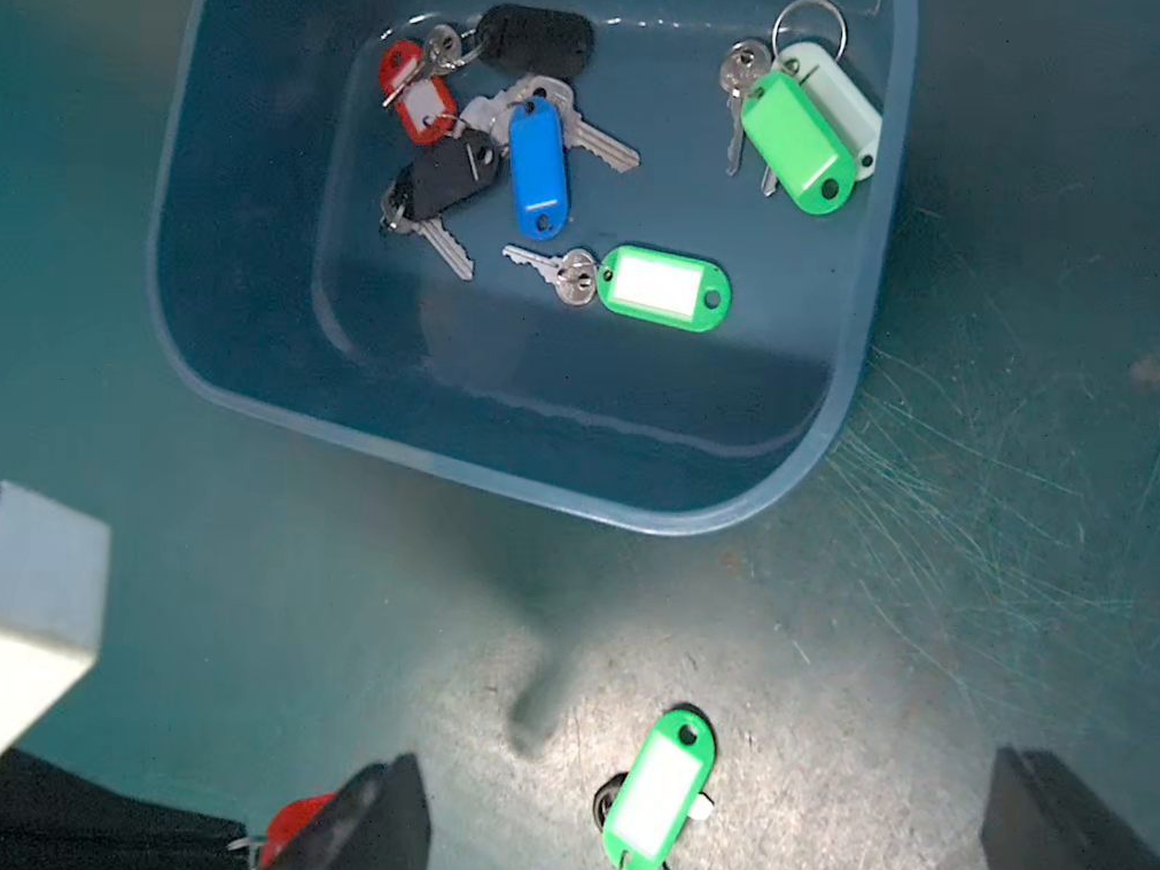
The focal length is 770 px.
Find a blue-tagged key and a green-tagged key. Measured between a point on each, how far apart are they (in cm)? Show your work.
Blue-tagged key: at (534, 139), depth ≈ 28.3 cm
Green-tagged key: at (656, 287), depth ≈ 26.4 cm
Difference in the image plane ≈ 7.0 cm
Depth difference = 28.3 - 26.4 = 1.9 cm
Distance = √(difference in the image plane² + depth difference²) = √(7.0² + 1.9²) = 7.3 cm
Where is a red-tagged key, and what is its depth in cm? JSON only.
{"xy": [427, 110], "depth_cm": 30.3}
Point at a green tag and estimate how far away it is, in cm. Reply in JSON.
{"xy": [671, 770], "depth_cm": 24.9}
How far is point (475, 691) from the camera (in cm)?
28.4
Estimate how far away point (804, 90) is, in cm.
25.2
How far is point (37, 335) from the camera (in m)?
0.386
